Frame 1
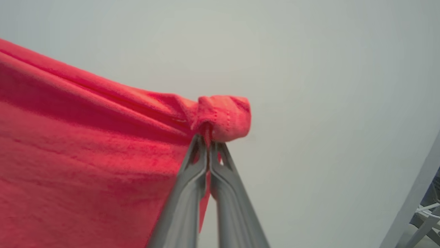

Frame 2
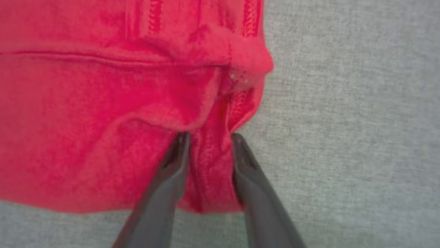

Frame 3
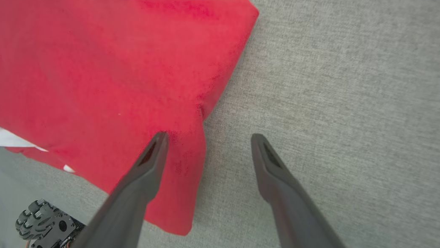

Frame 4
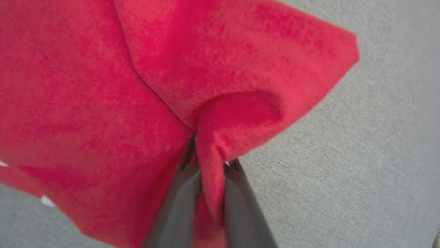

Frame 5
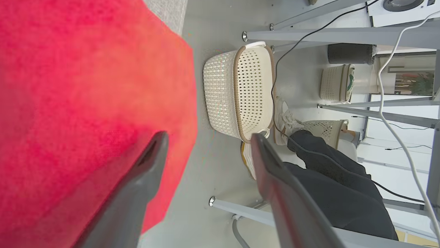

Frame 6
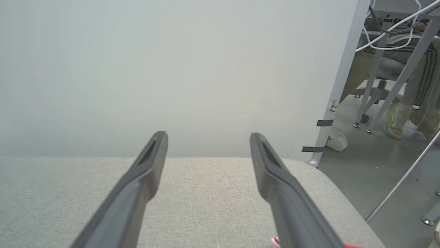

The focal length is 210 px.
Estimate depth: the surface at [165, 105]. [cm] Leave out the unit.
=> 60.9
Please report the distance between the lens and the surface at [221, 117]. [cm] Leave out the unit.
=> 62.9
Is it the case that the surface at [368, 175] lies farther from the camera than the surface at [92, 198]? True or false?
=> true
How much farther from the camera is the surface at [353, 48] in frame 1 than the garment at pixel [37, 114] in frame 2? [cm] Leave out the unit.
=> 26.9
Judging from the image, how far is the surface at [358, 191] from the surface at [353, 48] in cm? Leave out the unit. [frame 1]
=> 26.3
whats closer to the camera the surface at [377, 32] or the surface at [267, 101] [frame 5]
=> surface at [377, 32]
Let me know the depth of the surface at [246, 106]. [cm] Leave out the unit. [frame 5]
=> 86.4
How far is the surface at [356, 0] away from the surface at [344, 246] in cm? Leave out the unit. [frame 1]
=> 46.7
